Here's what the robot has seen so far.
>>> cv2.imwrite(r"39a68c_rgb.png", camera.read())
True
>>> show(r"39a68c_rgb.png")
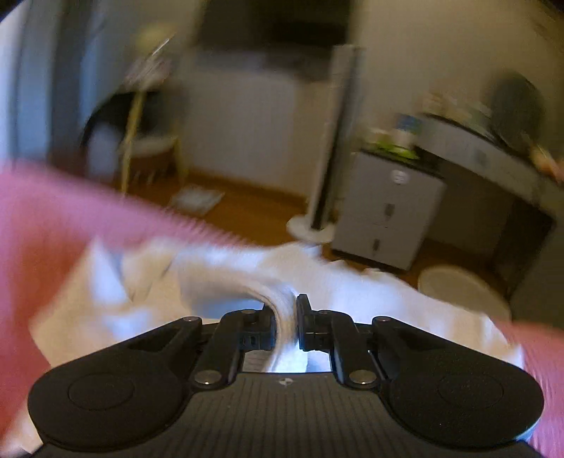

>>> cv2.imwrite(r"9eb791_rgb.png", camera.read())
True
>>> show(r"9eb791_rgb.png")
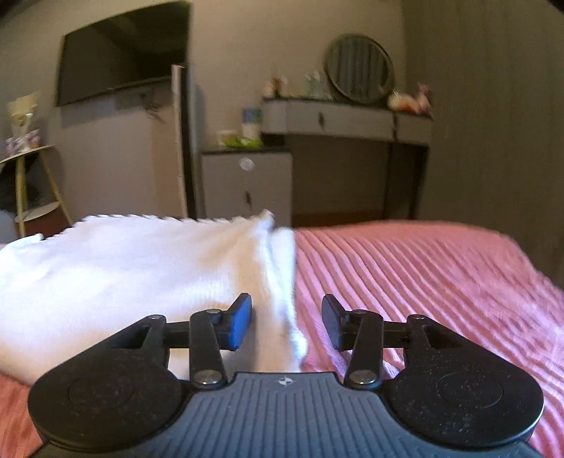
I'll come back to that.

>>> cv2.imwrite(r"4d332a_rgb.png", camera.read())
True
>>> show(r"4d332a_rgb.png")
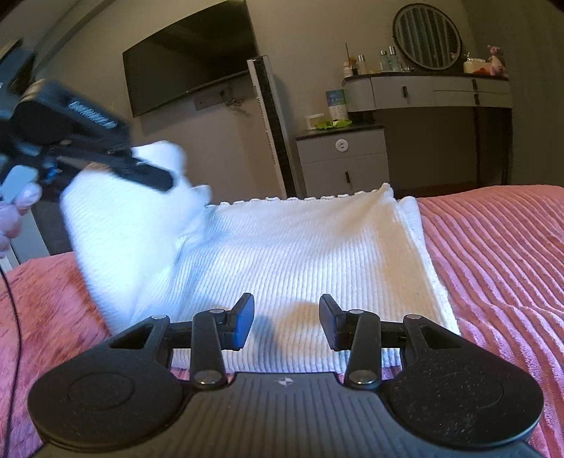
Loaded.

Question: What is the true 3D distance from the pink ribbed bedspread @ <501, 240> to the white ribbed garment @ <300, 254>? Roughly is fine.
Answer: 8in

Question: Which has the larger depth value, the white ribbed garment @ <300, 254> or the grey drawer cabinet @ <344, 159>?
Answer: the grey drawer cabinet

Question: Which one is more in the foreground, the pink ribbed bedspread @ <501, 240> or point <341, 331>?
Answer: point <341, 331>

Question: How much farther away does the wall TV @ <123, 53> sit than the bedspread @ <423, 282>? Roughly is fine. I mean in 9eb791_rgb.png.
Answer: 32in

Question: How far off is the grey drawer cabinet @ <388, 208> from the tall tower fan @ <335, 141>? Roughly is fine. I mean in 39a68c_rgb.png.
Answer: 16in

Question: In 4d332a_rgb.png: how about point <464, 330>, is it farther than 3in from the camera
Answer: yes

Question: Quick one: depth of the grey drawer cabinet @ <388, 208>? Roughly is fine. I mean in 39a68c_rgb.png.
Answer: 41in

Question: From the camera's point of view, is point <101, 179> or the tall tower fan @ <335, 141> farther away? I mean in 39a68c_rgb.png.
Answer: point <101, 179>

